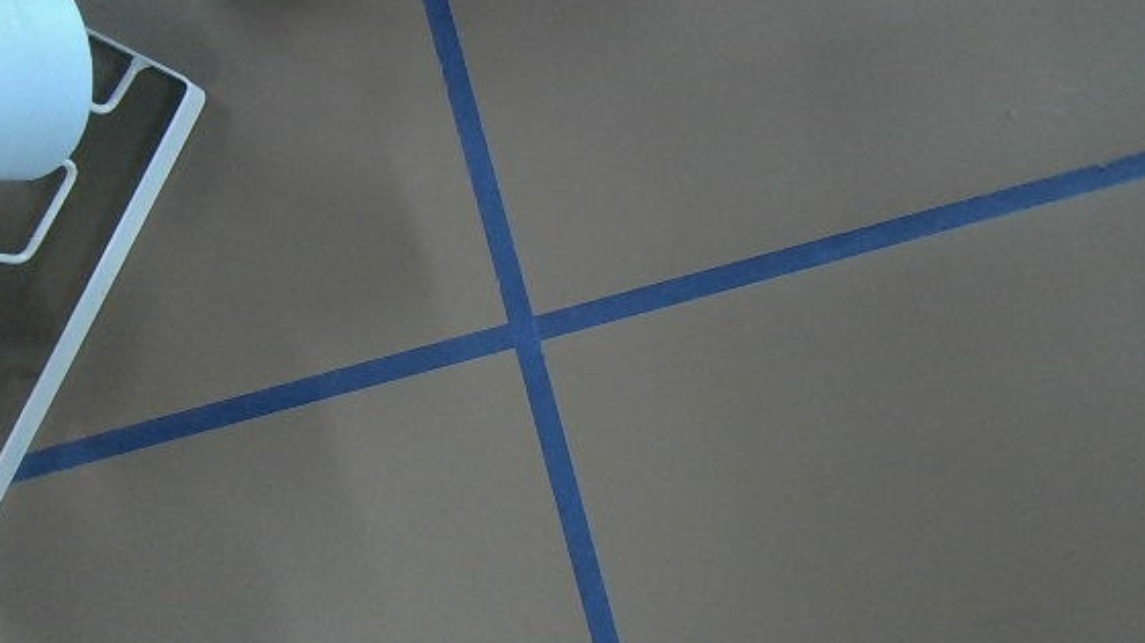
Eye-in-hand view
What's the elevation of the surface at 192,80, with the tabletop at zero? Approximately 0.0 inches
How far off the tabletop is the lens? Approximately 14.7 inches
